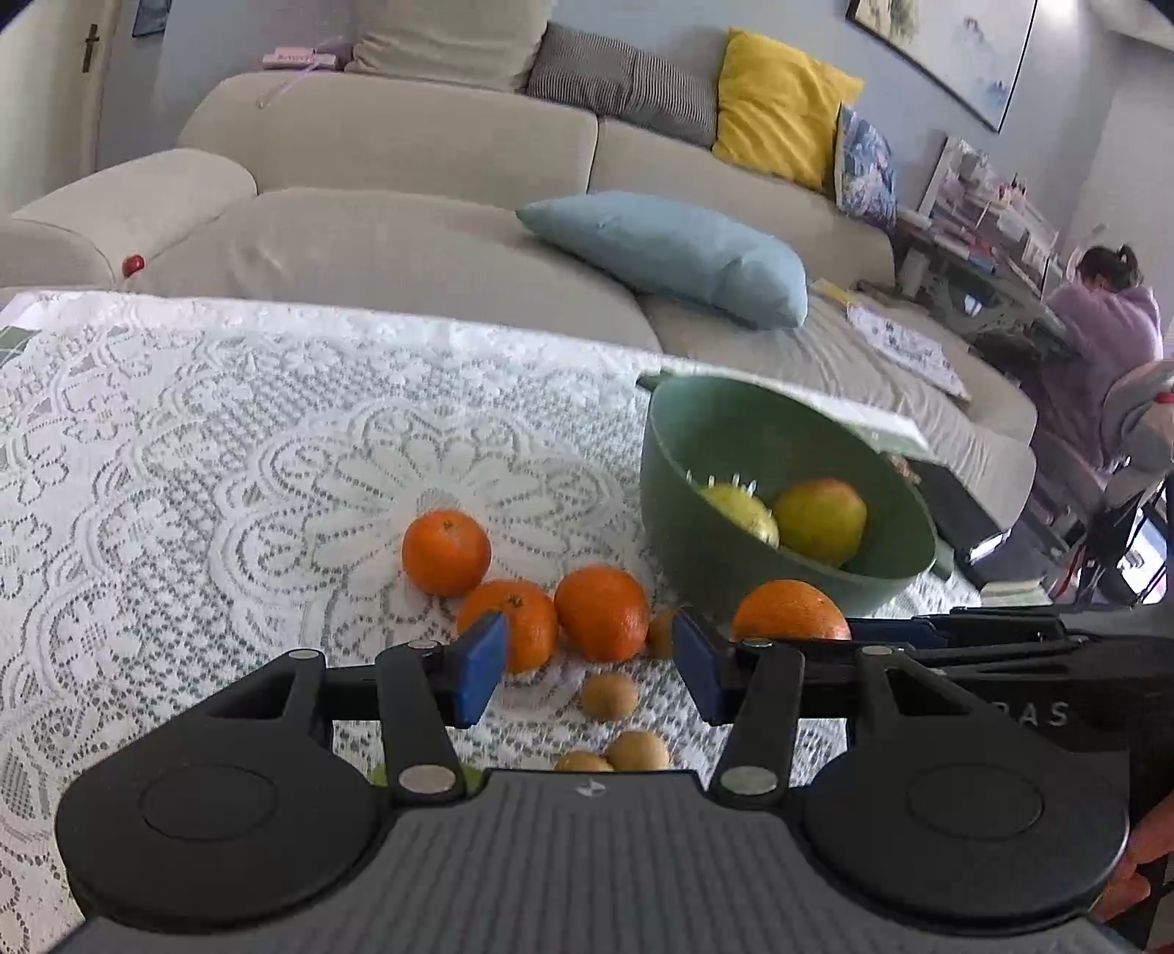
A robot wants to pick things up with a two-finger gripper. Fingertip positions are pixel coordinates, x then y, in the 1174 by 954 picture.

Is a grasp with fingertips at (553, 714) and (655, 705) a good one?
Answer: Yes

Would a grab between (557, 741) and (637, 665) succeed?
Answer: Yes

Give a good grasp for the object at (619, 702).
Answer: [[561, 680], [648, 731]]

